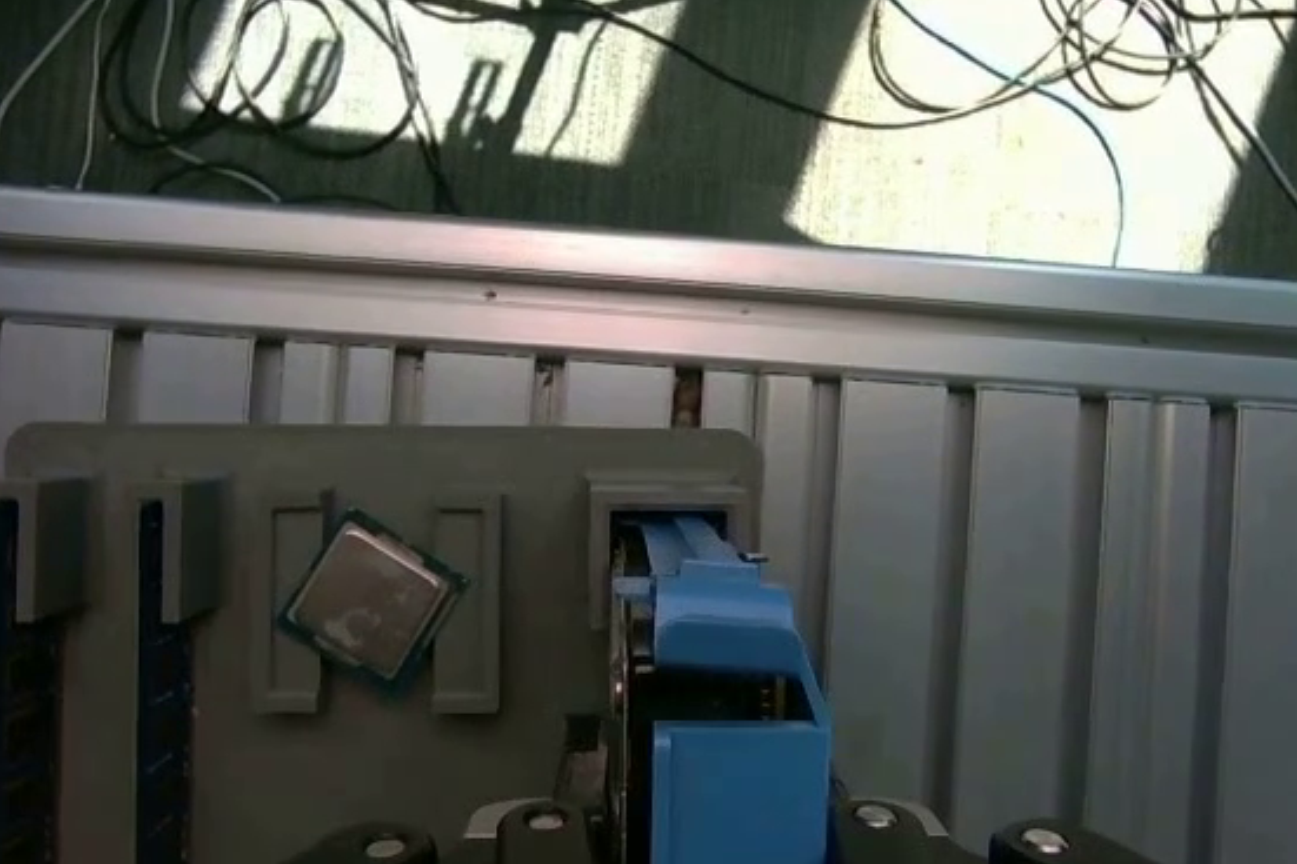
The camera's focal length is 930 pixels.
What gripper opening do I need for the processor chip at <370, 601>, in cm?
3.7
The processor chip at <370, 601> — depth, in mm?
243
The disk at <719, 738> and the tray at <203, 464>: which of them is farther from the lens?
tray
